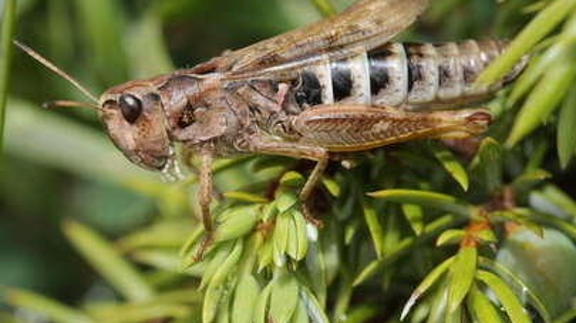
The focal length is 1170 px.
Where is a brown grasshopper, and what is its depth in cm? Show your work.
Location: (305, 91)
Opposite edges: (57, 104), (522, 61)
Span in the image = √((522 − 57)² + (104 − 61)²) = 467 px
Real span ≈ 2.4 cm
Depth = focal length × real span ÷ span in the image = 1170 × 2.4 ÷ 467 = 6.0 cm
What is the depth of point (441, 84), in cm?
5.7
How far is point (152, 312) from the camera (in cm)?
5.7
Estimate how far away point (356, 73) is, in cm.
5.8
